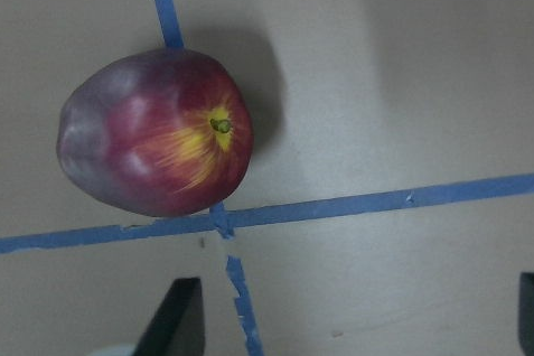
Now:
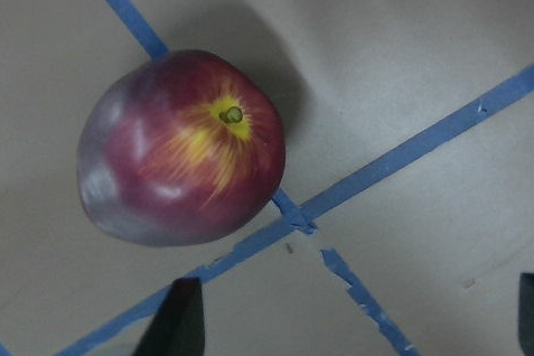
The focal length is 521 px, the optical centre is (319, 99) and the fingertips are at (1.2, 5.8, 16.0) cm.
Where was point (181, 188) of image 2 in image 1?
[163, 173]
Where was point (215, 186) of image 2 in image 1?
[190, 182]
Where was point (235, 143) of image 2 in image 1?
[218, 153]
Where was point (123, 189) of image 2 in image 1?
[109, 153]
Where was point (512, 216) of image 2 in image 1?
[395, 293]
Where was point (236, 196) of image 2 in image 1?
[200, 194]
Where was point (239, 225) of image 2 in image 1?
[184, 214]
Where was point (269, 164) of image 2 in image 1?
[234, 176]
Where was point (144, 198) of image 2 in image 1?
[126, 168]
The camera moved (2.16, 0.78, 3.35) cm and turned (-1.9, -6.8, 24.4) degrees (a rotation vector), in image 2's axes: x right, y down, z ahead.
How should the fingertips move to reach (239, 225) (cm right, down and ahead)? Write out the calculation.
In image 1: (184, 214)
Lens distortion: small
Without the rotation = (184, 214) rotated by (1.9, 6.8, -24.4) degrees = (301, 226)
Disparity in x = 301 - 239 = 62 px
Pixels from centre = 301 - 319 = -18 px
Depth = (focal length · move right - pixels from centre · move ahead) / disparity = (521 · 2.16 - (-18) · 3.35) / 62 = (1125.36 - (-60.3)) / 62 = 1185.66 / 62 = 19.1 cm
Right of the camera = (x - centre x) · depth / focal length = (239 - 319) · 19.1 / 521 = -2.9 cm
Down from the camera = (y - centre y) · depth / focal length = (225 - 99) · 19.1 / 521 = 4.6 cm
From the fingertips = (right, down, depth) - fingertips = (-2.9, 4.6, 19.1) - (1.2, 5.8, 16.0) = (-4.1, -1.2, 3.1) cm
Between the fingers? no
